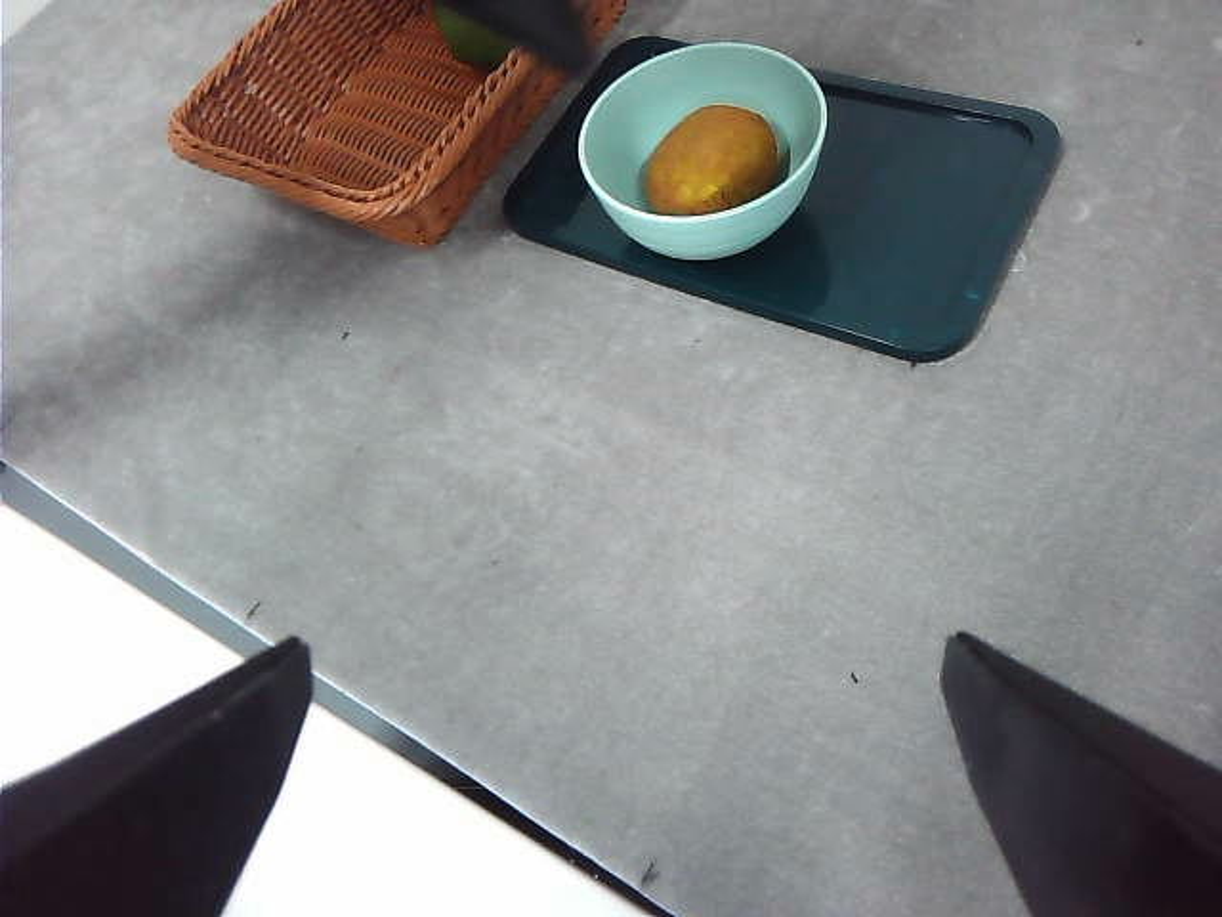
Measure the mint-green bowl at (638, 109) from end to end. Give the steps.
Physical size ≈ 12.1 cm
Edges: (609, 213), (812, 77)
Size in pixels = √((812 − 609)² + (213 − 77)²) = 244 px
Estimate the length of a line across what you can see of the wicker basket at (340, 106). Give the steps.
Physical size ≈ 17.5 cm
Edges: (231, 52), (501, 155)
Size in pixels = √((501 − 231)² + (155 − 52)²) = 289 px
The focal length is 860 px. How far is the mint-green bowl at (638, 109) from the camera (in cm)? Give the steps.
Depth = focal length × physical size ÷ size in pixels = 860 × 12.1 ÷ 244 = 42.6 cm
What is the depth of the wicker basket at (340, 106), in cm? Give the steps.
Depth = focal length × physical size ÷ size in pixels = 860 × 17.5 ÷ 289 = 52.1 cm
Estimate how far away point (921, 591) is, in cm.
35.1
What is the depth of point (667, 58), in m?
0.44
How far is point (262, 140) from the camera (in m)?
0.54
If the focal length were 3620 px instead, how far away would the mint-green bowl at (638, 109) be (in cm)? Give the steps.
Depth = focal length × physical size ÷ size in pixels = 3620 × 12.1 ÷ 244 = 179.5 cm
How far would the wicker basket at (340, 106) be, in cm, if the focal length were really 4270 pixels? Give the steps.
Depth = focal length × physical size ÷ size in pixels = 4270 × 17.5 ÷ 289 = 258.6 cm
